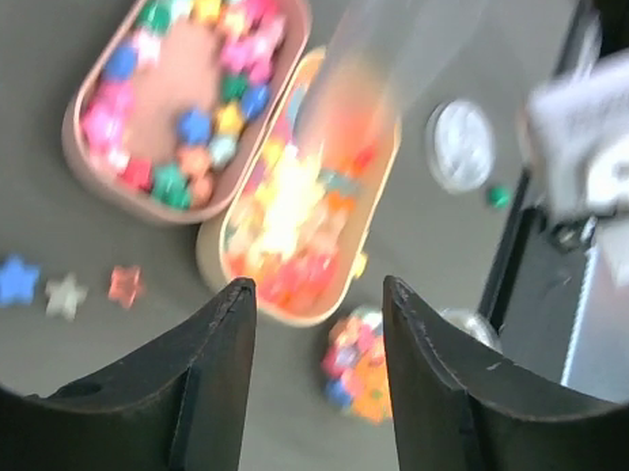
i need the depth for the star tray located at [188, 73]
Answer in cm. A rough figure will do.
35

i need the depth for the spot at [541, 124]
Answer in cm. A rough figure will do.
14

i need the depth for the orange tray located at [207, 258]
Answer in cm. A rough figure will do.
32

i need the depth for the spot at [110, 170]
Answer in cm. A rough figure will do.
29

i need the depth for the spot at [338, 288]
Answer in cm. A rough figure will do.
36

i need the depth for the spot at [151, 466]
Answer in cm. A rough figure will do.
6

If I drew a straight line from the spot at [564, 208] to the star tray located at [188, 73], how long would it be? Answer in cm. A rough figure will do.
27

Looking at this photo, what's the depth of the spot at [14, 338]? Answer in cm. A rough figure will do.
28

